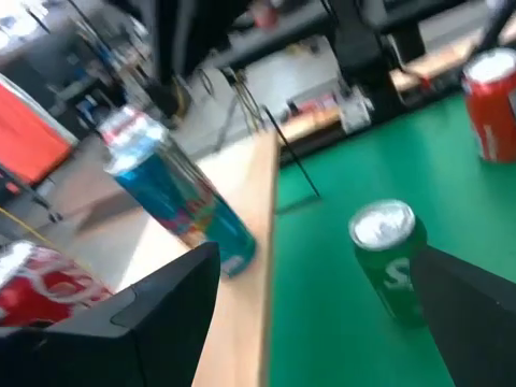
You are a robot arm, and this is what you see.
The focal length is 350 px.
How far is the red Fanta can located at column 33, row 289 from where the picture was taken?

242 millimetres.

What width must the gripper clear to close on the tall blue can located at column 149, row 167?

52 millimetres.

what depth is the green sprite can located at column 386, row 229 at

293 millimetres.

How far is the tall blue can located at column 149, row 167 from where the picture was taken?

253 millimetres.

Report the point-to-point distance between the green sprite can located at column 386, row 229 and the red Fanta can located at column 33, row 289.

269 millimetres.

